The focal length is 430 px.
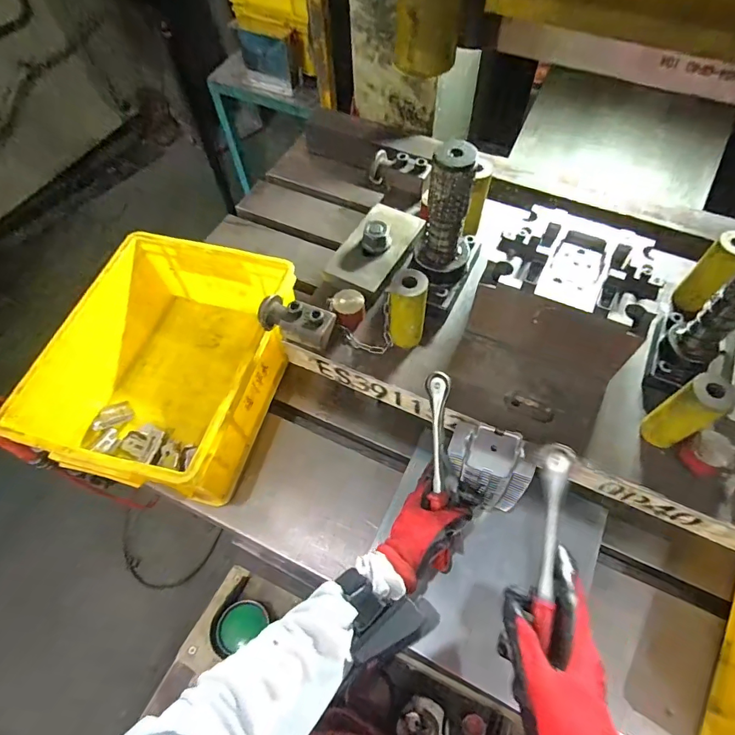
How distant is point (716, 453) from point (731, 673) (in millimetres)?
249

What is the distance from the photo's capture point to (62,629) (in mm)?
1472

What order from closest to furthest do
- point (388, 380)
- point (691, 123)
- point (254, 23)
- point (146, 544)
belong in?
1. point (388, 380)
2. point (691, 123)
3. point (254, 23)
4. point (146, 544)

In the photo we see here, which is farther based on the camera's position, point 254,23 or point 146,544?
point 146,544

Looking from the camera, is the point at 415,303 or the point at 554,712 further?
the point at 415,303

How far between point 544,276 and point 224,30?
2.045m

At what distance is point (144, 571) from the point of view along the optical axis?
152.7 cm

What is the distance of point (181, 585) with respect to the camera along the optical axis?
1511 mm

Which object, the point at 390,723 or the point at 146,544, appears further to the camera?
the point at 146,544

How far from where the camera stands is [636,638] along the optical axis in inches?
18.71

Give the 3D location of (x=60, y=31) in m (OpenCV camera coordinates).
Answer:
(-1.201, -1.308, 1.879)

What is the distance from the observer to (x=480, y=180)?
0.576 meters

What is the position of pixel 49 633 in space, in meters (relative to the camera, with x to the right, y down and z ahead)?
(-1.091, 0.915, 1.447)

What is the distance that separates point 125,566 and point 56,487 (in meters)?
0.368

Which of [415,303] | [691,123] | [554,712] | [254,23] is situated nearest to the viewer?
[554,712]

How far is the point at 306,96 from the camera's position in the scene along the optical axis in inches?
51.91

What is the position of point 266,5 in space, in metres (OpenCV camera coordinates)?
(-0.264, -0.955, 1.262)

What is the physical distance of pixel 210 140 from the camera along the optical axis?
1961mm

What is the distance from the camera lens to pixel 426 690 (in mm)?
563

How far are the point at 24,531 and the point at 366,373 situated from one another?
1.687m

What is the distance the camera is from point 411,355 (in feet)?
1.770

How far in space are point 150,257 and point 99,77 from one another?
209.9 cm

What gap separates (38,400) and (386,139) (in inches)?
31.45
